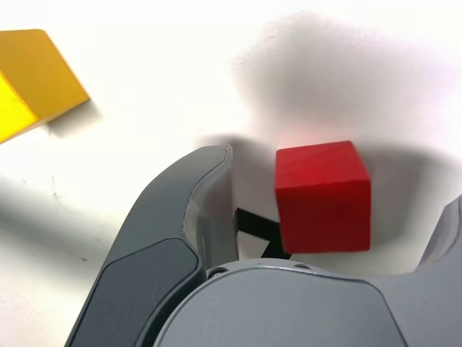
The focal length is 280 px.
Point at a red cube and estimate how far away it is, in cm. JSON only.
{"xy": [324, 196], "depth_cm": 11.4}
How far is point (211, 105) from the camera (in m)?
0.15
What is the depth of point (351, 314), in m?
0.05
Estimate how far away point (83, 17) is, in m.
0.14
